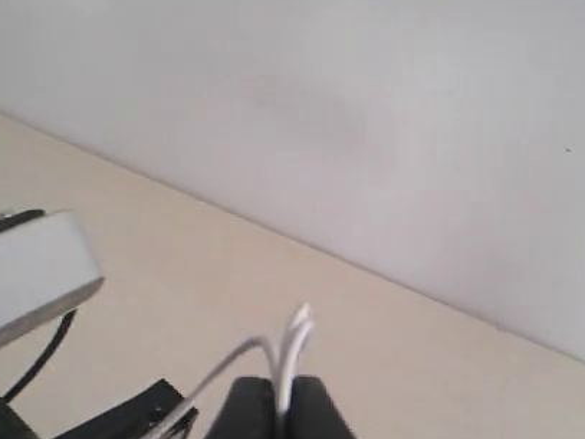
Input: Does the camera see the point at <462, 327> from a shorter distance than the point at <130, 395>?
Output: no
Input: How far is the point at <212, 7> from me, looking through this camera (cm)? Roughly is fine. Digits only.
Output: 58
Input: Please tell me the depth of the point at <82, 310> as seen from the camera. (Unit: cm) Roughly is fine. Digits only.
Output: 57
